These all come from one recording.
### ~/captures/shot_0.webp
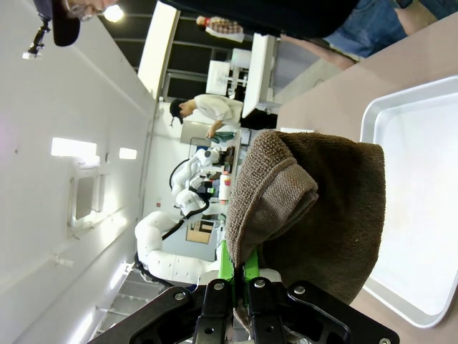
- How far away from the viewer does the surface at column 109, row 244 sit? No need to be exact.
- approx. 3.8 m
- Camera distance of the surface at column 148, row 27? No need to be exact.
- approx. 5.5 m
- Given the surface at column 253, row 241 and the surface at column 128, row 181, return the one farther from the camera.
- the surface at column 128, row 181
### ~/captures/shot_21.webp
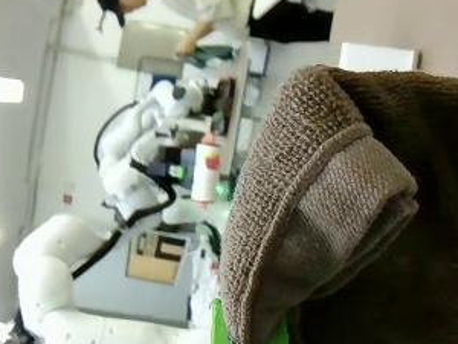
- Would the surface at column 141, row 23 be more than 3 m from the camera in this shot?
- yes
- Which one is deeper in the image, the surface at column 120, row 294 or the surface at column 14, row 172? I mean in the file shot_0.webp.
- the surface at column 120, row 294
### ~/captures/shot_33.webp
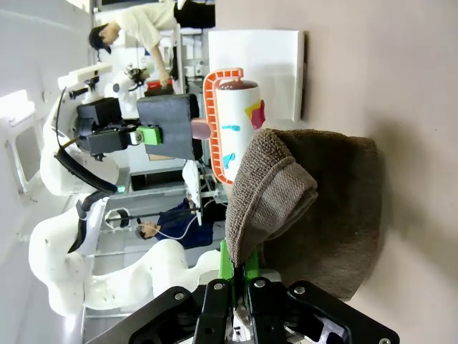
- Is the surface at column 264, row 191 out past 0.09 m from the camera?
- yes
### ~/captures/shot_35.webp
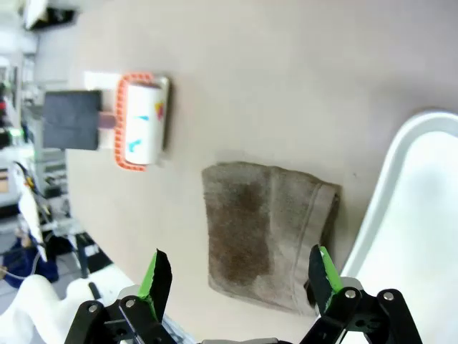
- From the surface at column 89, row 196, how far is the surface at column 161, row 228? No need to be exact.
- approx. 0.3 m
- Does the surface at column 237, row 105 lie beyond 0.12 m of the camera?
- yes
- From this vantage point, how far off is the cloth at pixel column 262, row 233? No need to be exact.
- approx. 0.3 m
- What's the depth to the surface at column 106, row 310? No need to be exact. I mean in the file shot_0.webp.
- approx. 3.4 m
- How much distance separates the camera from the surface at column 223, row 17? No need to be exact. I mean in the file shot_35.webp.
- approx. 0.3 m
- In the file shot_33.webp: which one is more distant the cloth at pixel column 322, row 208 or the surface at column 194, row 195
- the surface at column 194, row 195
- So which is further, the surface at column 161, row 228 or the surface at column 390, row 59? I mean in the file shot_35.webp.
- the surface at column 161, row 228
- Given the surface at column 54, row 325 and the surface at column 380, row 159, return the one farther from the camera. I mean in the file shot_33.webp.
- the surface at column 54, row 325
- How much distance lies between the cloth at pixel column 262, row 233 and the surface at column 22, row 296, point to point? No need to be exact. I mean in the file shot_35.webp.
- approx. 0.7 m
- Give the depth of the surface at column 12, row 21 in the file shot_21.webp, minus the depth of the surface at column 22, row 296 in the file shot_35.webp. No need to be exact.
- 3.8 m
